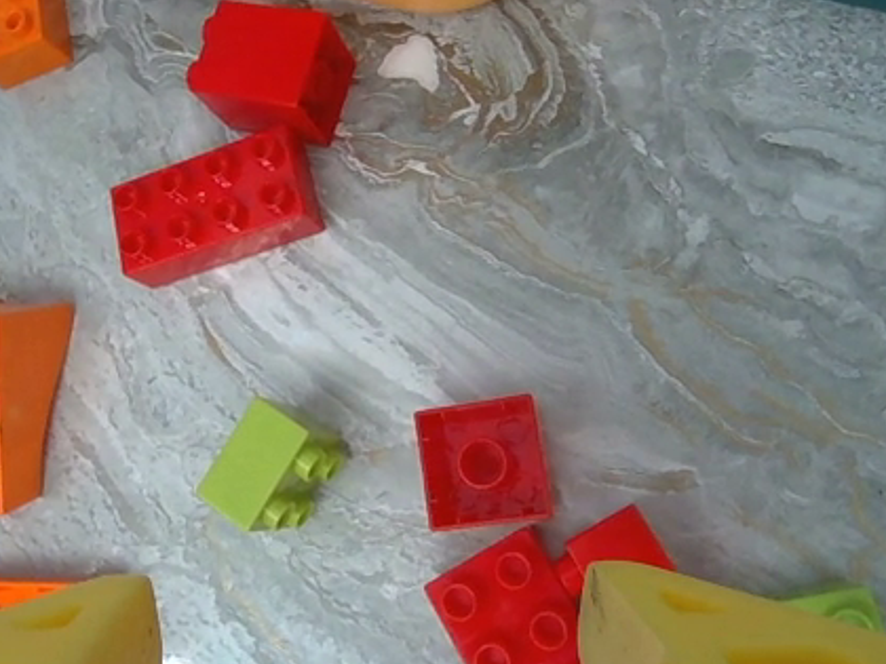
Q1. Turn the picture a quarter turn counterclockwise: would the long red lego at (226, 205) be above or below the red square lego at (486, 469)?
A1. Below

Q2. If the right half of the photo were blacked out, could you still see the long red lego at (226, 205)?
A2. Yes

